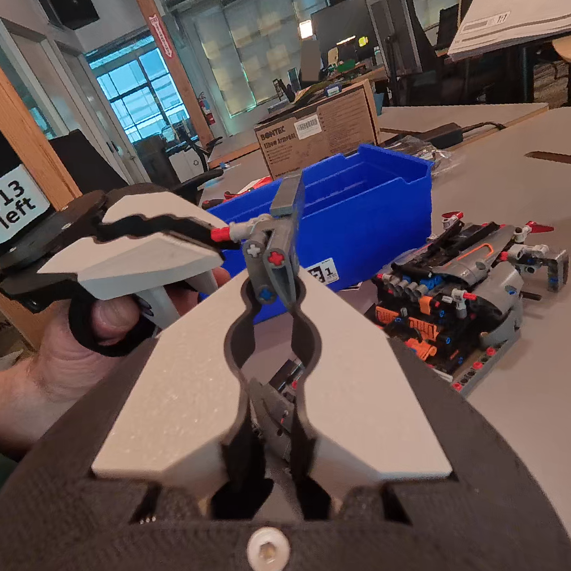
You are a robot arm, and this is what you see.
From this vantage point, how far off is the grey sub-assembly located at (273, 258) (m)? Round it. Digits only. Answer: 0.11
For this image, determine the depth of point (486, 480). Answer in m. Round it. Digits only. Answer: 0.06
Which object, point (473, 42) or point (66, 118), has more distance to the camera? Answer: point (66, 118)
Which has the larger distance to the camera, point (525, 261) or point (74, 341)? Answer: point (525, 261)
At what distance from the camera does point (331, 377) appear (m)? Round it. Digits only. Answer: 0.08
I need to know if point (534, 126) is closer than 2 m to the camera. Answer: yes
